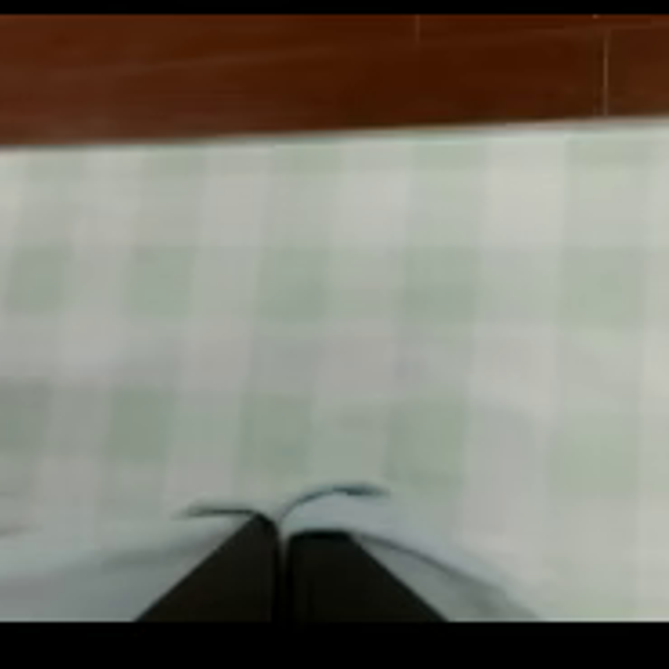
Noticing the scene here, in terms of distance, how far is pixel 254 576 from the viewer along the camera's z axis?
14.8 cm

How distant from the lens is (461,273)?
433 millimetres

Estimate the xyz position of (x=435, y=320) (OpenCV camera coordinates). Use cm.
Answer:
(5.2, -0.7, 43.0)

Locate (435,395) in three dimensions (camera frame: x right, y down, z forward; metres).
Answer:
(0.051, 0.031, 0.422)

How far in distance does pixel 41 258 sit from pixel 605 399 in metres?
0.325

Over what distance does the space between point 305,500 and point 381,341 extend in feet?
0.301

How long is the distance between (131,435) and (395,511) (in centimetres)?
15.3

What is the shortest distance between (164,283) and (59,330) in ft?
0.231

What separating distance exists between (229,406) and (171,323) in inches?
2.35

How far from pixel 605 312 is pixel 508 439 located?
7.8 centimetres

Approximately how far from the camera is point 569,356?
1.356 ft

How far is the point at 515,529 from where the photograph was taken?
40.1cm

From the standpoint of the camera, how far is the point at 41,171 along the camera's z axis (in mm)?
500

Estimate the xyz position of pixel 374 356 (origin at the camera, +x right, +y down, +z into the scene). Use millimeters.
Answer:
(21, 11, 433)

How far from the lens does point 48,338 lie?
0.478m

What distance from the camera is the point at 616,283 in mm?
417

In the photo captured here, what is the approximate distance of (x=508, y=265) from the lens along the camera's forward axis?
42.9 centimetres

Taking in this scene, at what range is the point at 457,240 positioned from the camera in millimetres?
437
